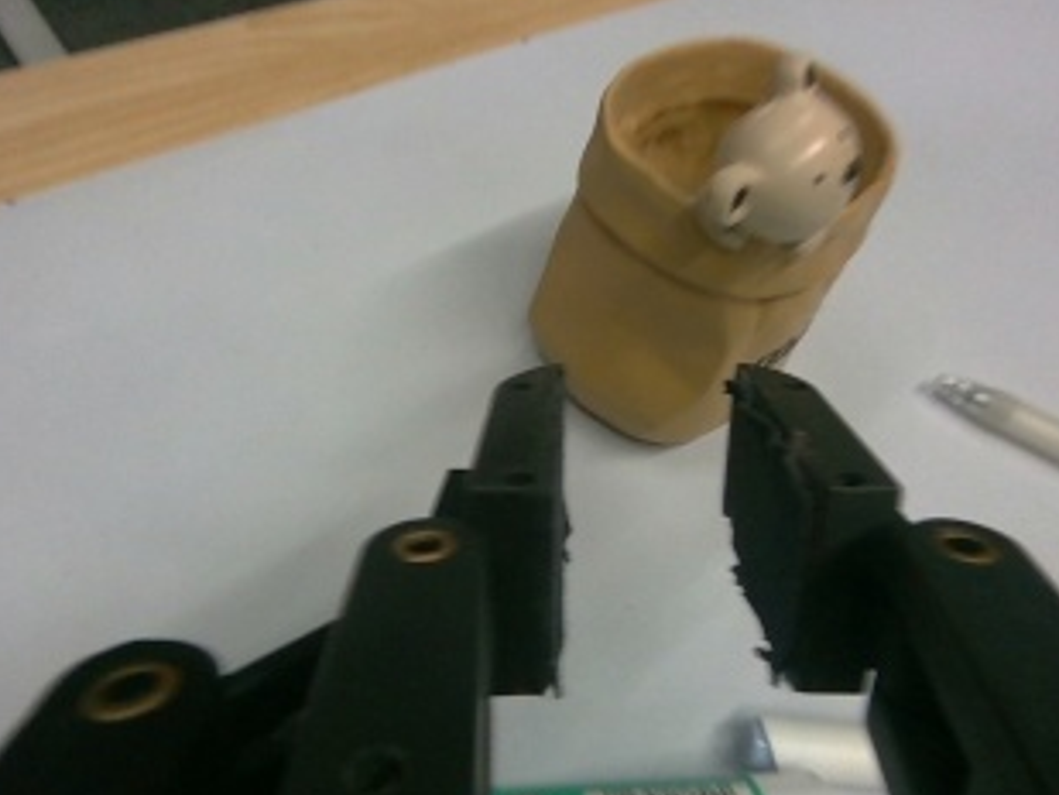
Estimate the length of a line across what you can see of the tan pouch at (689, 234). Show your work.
Real size ≈ 6.4 cm
Opposite edges: (581, 180), (820, 299)
Apparent size = √((820 - 581)² + (299 - 180)²) = 267 px
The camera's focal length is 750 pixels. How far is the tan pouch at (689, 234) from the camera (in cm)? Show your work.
Depth = focal length × real size / apparent size = 750 × 6.4 / 267 = 18.0 cm
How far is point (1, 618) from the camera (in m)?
0.159
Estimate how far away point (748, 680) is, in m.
0.177
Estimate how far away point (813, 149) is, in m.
0.132
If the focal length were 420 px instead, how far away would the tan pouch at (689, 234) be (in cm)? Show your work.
Depth = focal length × real size / apparent size = 420 × 6.4 / 267 = 10.1 cm
